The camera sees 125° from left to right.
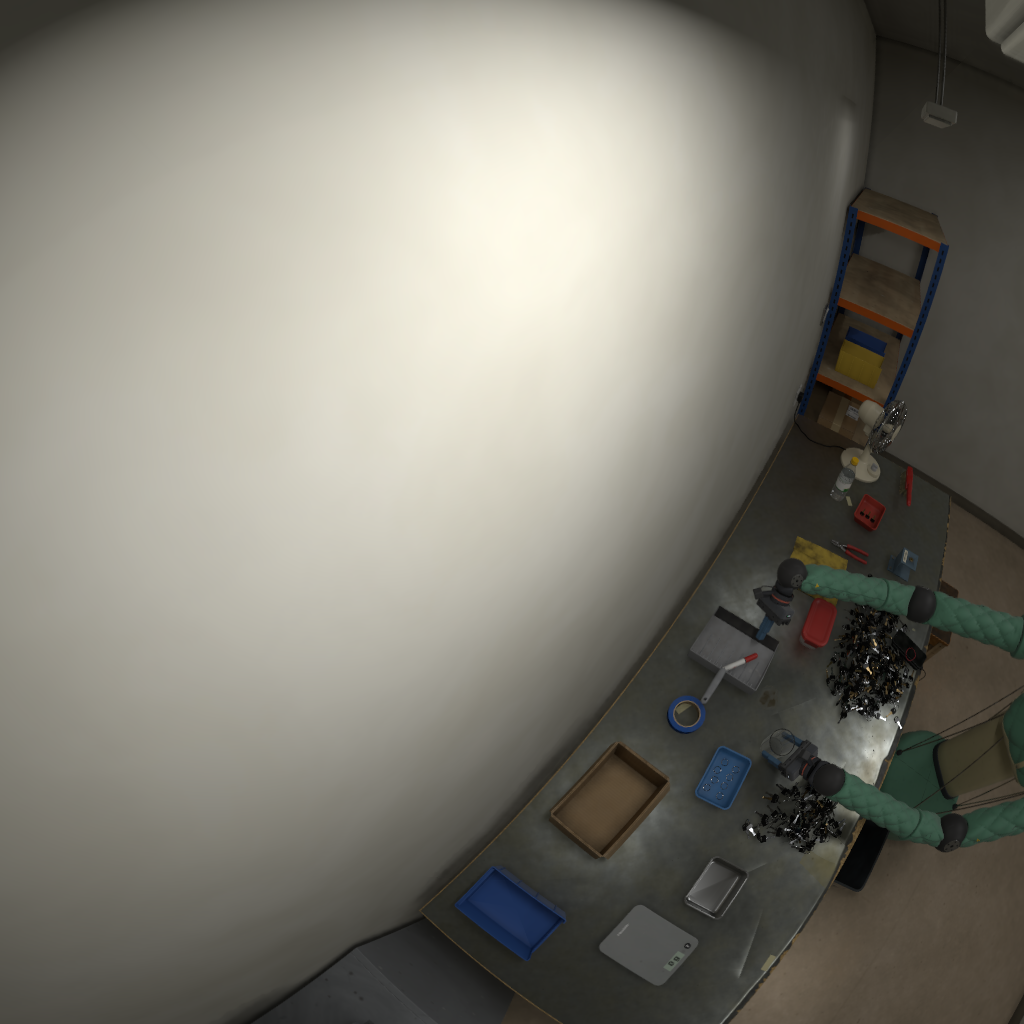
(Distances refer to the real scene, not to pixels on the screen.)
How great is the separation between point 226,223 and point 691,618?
5.010 ft

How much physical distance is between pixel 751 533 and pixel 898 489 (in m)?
0.855

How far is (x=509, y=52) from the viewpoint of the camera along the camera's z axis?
0.160 m

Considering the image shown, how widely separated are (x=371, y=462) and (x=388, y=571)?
0.084 m

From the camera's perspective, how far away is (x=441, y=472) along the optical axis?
0.956 ft

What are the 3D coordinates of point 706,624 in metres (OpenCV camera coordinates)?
(0.627, 0.362, 1.393)

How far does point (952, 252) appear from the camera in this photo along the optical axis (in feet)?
4.852

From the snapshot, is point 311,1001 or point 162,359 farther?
point 311,1001

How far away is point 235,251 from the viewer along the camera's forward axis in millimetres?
136

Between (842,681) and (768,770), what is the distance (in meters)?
0.395

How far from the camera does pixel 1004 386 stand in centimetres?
163.5

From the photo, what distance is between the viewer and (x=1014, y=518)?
194.6 cm

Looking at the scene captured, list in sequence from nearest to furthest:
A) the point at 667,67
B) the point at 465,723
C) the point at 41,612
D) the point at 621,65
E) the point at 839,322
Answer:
the point at 41,612 → the point at 621,65 → the point at 667,67 → the point at 465,723 → the point at 839,322

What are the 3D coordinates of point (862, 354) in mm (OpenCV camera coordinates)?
(1783, -801, 1826)

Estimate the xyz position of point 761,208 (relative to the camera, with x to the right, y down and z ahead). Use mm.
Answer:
(365, -444, 517)

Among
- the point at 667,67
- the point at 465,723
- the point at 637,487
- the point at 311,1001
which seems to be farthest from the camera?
the point at 311,1001

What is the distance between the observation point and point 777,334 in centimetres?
93.0

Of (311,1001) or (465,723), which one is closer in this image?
(465,723)

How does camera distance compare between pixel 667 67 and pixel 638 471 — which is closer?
pixel 667 67

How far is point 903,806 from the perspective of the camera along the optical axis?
758 millimetres

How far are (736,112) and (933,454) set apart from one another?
331.9cm

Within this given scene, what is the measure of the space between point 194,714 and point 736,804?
4.395ft

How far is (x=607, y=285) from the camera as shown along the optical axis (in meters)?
0.329
